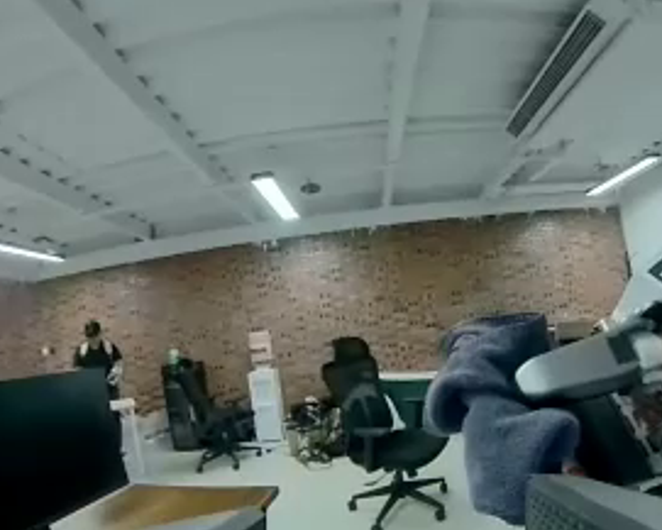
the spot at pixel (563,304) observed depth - 14.7 ft
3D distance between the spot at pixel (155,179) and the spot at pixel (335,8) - 8.6 ft
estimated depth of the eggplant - eggplant not found
